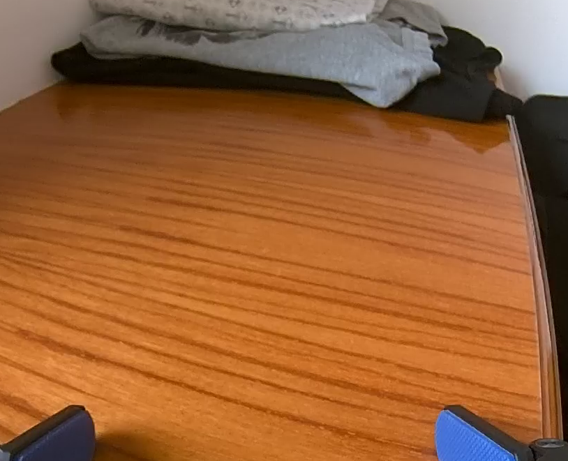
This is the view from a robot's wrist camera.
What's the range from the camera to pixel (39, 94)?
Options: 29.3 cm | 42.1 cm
42.1 cm
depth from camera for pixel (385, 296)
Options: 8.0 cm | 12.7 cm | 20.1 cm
20.1 cm
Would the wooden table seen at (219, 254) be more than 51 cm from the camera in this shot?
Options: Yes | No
No
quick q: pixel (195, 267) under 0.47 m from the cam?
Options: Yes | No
Yes
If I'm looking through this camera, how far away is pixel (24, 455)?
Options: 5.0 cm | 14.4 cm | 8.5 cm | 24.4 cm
8.5 cm
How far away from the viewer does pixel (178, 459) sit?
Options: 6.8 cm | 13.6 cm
13.6 cm
